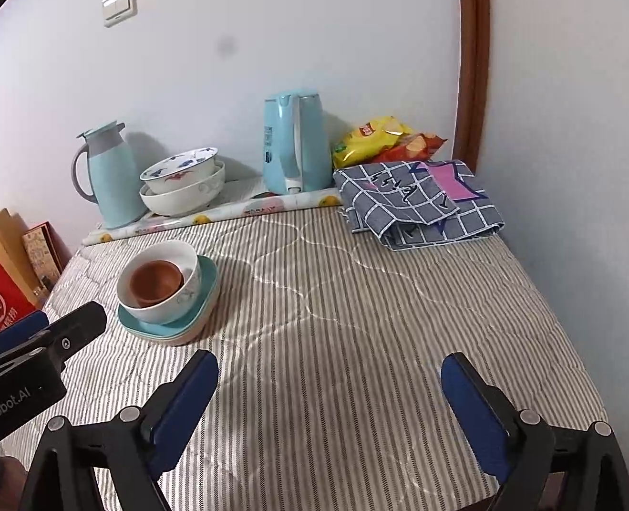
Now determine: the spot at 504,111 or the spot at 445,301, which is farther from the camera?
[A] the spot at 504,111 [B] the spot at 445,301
A
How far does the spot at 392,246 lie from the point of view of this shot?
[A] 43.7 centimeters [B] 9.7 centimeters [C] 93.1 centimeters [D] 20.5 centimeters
A
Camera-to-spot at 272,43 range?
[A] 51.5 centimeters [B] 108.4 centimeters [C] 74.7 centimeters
A
